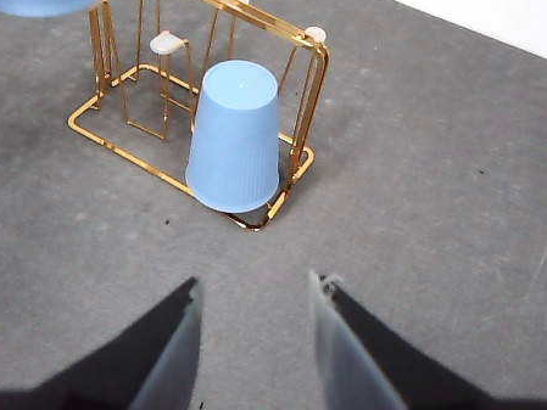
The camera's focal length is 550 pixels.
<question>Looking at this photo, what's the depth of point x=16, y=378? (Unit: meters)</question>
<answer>about 0.389 meters</answer>
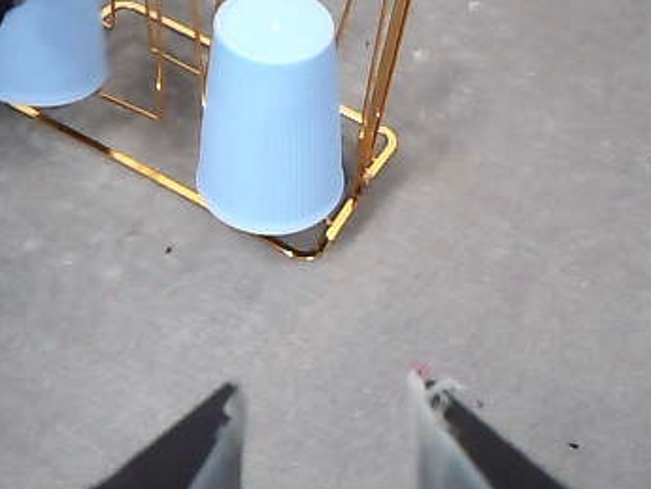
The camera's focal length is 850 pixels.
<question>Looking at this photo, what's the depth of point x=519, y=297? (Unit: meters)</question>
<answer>about 0.500 meters</answer>
